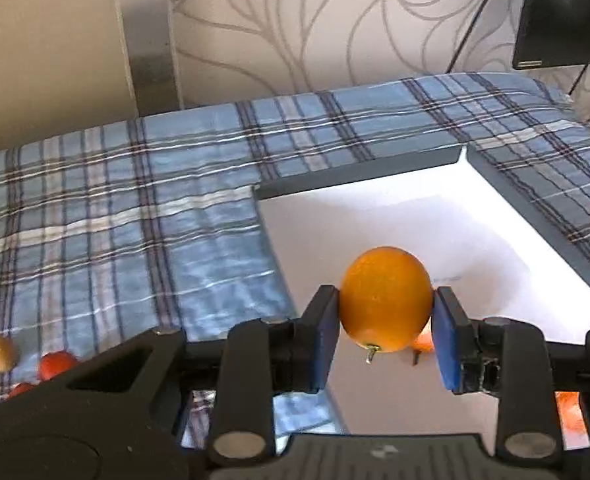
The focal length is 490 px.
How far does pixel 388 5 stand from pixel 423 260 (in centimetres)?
41.3

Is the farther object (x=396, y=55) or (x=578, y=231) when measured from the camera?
(x=396, y=55)

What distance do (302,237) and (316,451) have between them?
0.928 ft

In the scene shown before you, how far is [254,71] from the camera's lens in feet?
1.978

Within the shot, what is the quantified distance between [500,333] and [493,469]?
0.052 meters

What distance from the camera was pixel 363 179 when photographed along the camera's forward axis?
1.169ft

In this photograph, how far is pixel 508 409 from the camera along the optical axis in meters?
0.069

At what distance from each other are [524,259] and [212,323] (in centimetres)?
21.4

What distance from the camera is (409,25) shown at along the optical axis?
61.1 centimetres

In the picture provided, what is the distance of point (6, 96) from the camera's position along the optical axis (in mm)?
474

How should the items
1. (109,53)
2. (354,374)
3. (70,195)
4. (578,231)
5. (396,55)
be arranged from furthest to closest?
1. (396,55)
2. (109,53)
3. (70,195)
4. (578,231)
5. (354,374)

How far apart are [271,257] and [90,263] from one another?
0.488ft

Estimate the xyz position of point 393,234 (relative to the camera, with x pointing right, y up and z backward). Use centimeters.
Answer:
(7.0, 0.4, -34.7)

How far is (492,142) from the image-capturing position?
17.29 inches

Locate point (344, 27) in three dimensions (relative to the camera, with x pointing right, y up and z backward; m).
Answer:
(0.058, 0.272, -0.591)

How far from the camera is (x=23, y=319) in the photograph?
0.305 m

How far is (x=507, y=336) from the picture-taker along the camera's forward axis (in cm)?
9.5

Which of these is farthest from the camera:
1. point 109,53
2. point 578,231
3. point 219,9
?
point 219,9

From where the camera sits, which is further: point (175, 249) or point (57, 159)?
point (57, 159)

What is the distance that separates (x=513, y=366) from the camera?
82 millimetres

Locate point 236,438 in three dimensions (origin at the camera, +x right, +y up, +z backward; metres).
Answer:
(-0.009, -0.029, -0.068)

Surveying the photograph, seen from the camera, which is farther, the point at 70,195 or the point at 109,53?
the point at 109,53

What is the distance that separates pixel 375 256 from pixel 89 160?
348 mm
